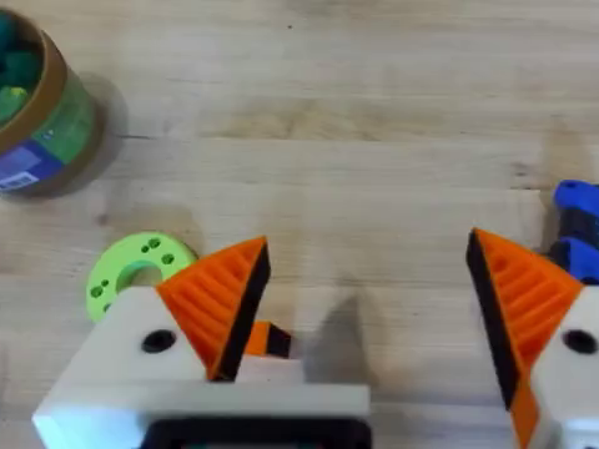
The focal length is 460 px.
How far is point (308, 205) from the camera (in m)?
0.41
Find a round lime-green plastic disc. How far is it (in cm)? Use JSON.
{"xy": [144, 250], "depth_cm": 38.0}
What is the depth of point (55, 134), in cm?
36.6
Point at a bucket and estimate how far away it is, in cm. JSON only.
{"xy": [35, 151], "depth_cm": 35.9}
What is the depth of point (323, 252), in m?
0.39
